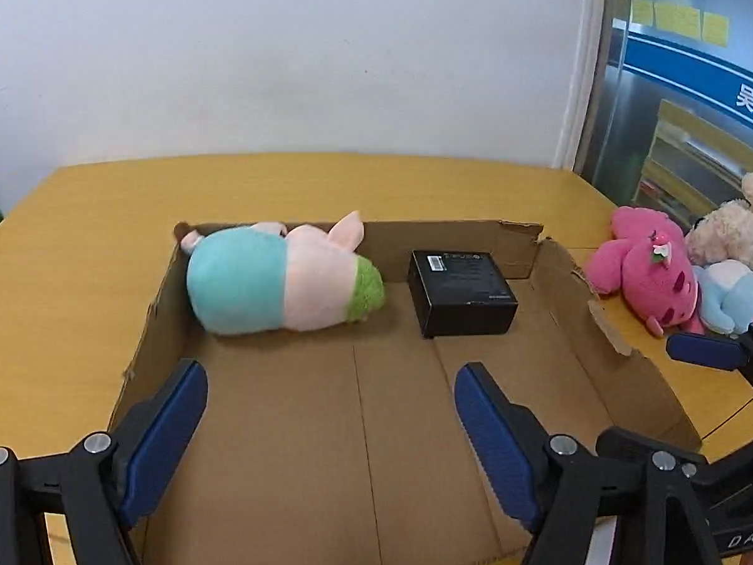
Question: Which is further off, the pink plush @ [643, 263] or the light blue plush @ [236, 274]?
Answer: Looks like the pink plush.

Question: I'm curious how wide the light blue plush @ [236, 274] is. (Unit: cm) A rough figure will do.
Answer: Close to 9 centimeters.

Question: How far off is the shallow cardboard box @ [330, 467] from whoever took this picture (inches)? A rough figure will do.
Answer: Maybe 11 inches.

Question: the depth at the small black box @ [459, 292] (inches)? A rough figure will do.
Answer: It's 15 inches away.

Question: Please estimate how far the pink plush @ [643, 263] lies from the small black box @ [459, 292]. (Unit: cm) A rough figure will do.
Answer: I get 30 centimeters.

